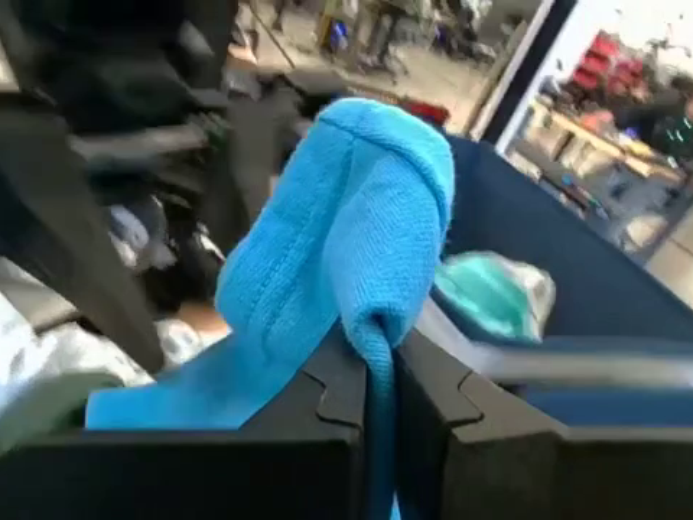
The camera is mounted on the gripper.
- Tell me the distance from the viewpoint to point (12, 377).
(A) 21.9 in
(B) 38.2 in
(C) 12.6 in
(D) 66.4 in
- (C)
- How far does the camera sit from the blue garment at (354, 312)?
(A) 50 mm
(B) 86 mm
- (B)
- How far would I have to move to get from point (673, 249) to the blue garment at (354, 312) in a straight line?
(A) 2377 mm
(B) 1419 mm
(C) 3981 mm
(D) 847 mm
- (C)
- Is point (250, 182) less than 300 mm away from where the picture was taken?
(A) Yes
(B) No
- (A)
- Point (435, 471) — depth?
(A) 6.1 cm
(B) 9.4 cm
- (A)
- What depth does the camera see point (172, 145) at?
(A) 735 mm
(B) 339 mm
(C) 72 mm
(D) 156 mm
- (D)
